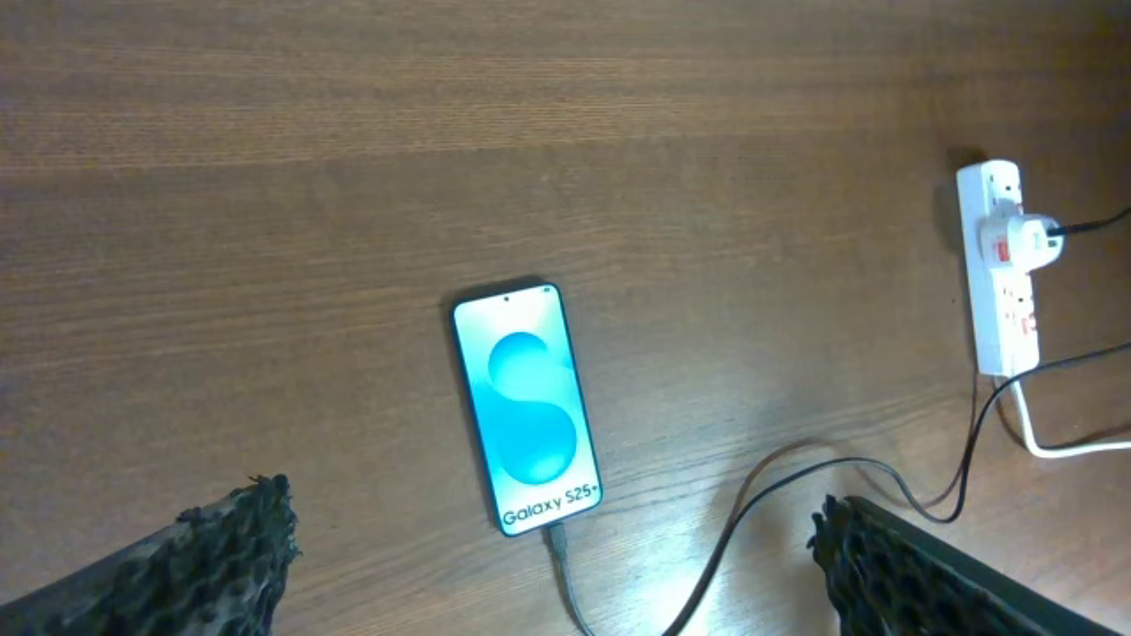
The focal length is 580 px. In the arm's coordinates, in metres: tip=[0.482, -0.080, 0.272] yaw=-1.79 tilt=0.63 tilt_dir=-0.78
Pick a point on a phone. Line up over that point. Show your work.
Phone: pixel (513, 333)
Spot straight below the gripper: (396, 400)
Error right in the picture ≈ 0.071 m
Error up in the picture ≈ 0.044 m
Picture right, in the arm's axes = (cos(yaw), sin(yaw)) = (cos(-1.79), sin(-1.79)) = (-0.217, -0.976)
Picture up, in the arm's axes = (-sin(yaw), cos(yaw)) = (0.976, -0.217)
Move = error right · picture right + error up · picture up = 0.071 · (-0.217, -0.976) + 0.044 · (0.976, -0.217) = (0.028, -0.079) m
Goal = tip + move = (0.482, -0.080) + (0.028, -0.079) = (0.510, -0.159) m
Distance to move = √(0.028² + (-0.079)²) = 0.084 m
Lined up before moving (within 0.02 m)? 0.084 ≥ 0.02, so no
